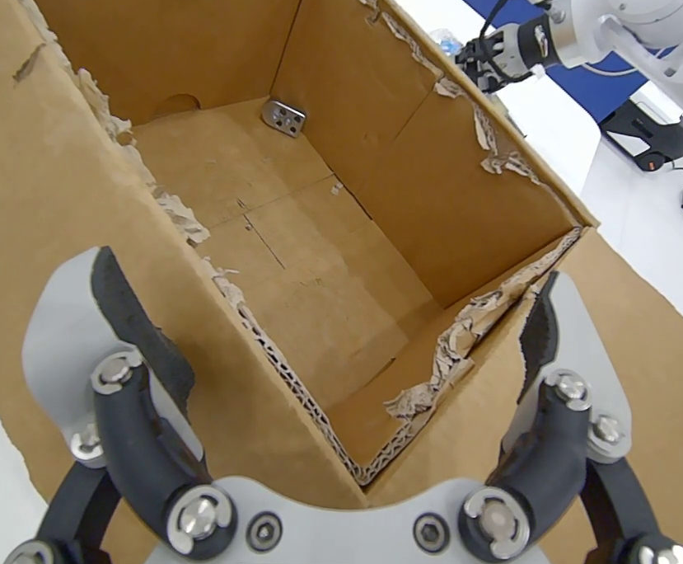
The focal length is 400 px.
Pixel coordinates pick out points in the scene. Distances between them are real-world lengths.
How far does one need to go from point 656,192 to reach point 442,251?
2.611 metres

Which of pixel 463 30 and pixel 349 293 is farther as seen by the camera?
pixel 463 30

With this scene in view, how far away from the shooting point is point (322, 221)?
373 mm

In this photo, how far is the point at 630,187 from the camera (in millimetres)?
2123

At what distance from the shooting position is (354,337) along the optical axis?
1.099 ft

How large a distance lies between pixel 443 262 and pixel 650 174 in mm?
2696

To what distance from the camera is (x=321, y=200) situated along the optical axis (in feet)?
1.259

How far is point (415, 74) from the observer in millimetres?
316

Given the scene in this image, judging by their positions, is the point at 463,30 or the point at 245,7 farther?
the point at 463,30

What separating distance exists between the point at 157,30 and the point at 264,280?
0.680 ft

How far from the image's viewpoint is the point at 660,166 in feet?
7.241

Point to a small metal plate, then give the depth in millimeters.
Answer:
(284, 119), 397 millimeters

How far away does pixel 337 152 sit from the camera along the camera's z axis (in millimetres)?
396

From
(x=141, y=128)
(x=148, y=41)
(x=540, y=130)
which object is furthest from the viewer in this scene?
(x=540, y=130)

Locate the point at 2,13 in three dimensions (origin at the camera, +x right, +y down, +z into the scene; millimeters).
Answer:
(-150, -118, 157)

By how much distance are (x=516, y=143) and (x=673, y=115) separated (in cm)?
249.6

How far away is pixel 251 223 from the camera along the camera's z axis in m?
0.342

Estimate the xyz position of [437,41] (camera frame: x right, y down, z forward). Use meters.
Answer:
(0.158, -0.393, 0.613)
